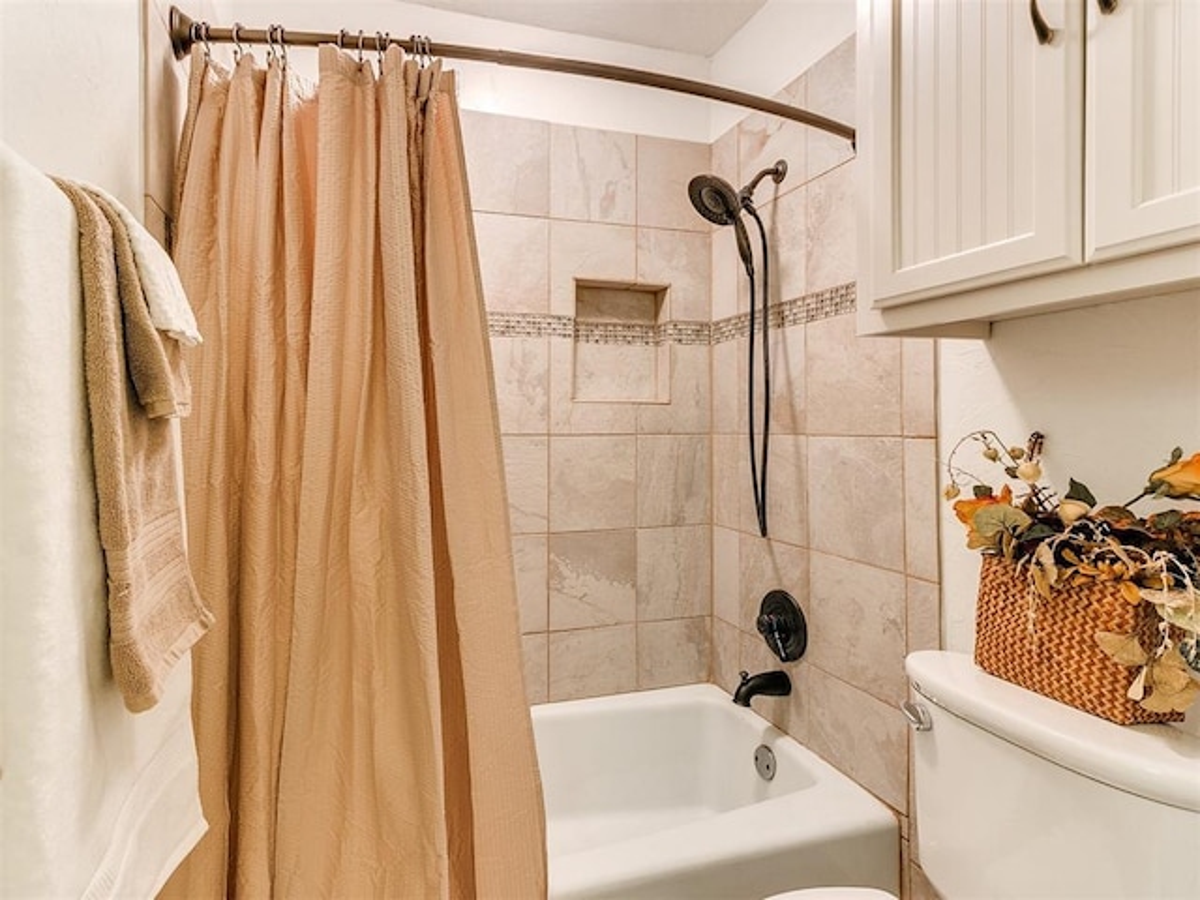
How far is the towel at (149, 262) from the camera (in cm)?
56.8
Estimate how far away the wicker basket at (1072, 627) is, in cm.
87.5
